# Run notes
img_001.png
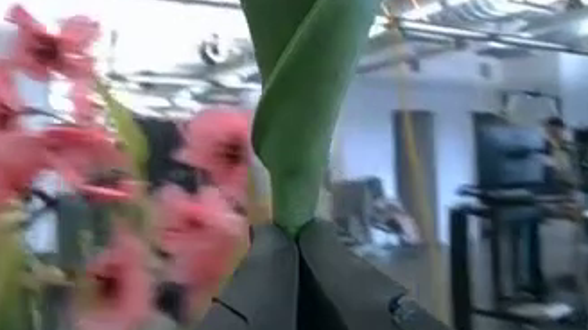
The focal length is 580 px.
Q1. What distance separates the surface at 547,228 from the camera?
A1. Around 14.6 feet.

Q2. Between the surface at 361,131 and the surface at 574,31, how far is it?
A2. Around 6.9 feet.

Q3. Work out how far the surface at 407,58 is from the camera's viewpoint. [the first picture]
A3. Around 15.2 feet.

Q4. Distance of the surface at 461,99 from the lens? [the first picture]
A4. Around 15.3 feet.

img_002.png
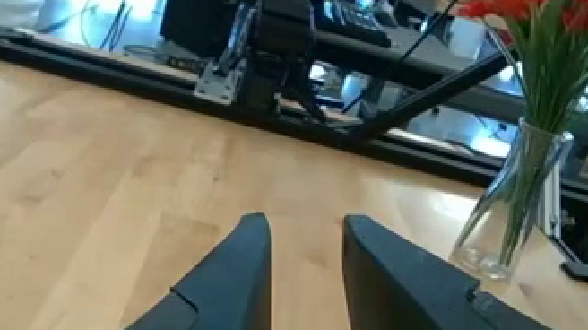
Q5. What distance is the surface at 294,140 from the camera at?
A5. Around 2.5 feet.

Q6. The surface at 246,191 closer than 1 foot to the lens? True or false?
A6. False.

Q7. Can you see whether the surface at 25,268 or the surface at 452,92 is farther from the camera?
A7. The surface at 452,92.

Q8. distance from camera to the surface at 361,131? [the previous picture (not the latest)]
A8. Around 14.5 feet.

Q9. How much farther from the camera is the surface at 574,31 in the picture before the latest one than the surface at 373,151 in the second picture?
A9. 13.8 feet.

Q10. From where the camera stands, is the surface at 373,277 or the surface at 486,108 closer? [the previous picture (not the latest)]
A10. The surface at 373,277.

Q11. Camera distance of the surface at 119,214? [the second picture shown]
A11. Around 1.5 feet.

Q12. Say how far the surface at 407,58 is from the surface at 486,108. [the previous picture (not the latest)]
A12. Around 2.4 feet.

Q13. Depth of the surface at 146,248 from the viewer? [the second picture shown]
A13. Around 1.4 feet.

